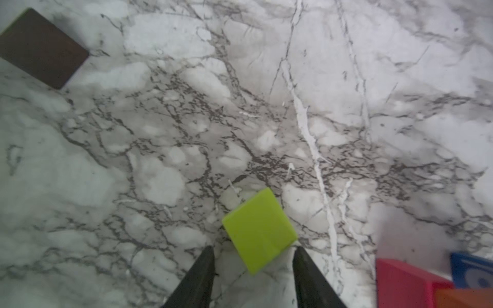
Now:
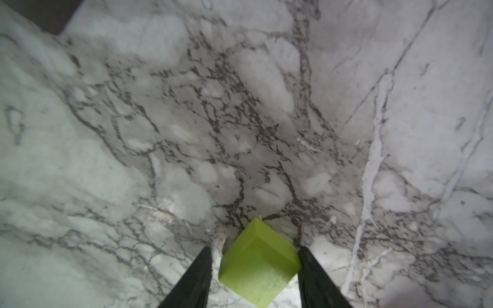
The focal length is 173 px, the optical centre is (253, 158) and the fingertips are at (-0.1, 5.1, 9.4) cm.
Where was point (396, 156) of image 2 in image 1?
[315, 105]
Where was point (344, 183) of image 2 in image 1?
[287, 134]
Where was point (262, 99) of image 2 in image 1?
[207, 93]
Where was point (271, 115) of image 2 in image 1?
[216, 102]
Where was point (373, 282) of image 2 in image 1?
[355, 217]
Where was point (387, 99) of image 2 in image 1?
[290, 73]
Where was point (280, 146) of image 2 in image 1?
[229, 120]
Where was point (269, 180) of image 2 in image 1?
[228, 147]
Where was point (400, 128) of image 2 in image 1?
[308, 87]
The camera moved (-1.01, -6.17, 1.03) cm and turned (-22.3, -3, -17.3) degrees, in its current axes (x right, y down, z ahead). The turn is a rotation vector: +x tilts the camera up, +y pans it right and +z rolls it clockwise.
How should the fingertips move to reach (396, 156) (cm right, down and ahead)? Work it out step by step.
In image 1: (315, 105)
Lens distortion: small
With the camera's turn undone = (315, 105) rotated by (22.3, 3, 17.3) degrees = (367, 45)
Disparity in y = 45 − 156 = -111 px
Pixels from centre = 45 − 158 = -113 px
Depth = (focal length × move down − pixels from centre × move ahead) / disparity = (173 × (-6.17) − (-113) × 1.03) / (-111) = (-1067.41 − (-116.39)) / (-111) = -951.02 / (-111) = 8.6 cm
Right of the camera = (x − centre x) × depth / focal length = (396 − 253) × 8.6 / 173 = 7.1 cm
Down from the camera = (y − centre y) × depth / focal length = (156 − 158) × 8.6 / 173 = -0.1 cm
Offset = (right, down, depth) − fingertips = (7.1, -0.1, 8.6) − (-0.1, 5.1, 9.4) = (7.2, -5.2, -0.8) cm
Is that point where the fingertips would close? no
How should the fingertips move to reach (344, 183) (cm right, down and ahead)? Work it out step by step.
In image 1: (287, 134)
Lens distortion: small
With the camera's turn undone = (287, 134) rotated by (22.3, 3, 17.3) degrees = (319, 73)
Disparity in y = 73 − 183 = -110 px
Pixels from centre = 73 − 158 = -85 px
Depth = (focal length × move down − pixels from centre × move ahead) / disparity = (173 × (-6.17) − (-85) × 1.03) / (-110) = (-1067.41 − (-87.55)) / (-110) = -979.86 / (-110) = 8.9 cm
Right of the camera = (x − centre x) × depth / focal length = (344 − 253) × 8.9 / 173 = 4.7 cm
Down from the camera = (y − centre y) × depth / focal length = (183 − 158) × 8.9 / 173 = 1.3 cm
Offset = (right, down, depth) − fingertips = (4.7, 1.3, 8.9) − (-0.1, 5.1, 9.4) = (4.8, -3.8, -0.5) cm
Is that point where the fingertips would close? no
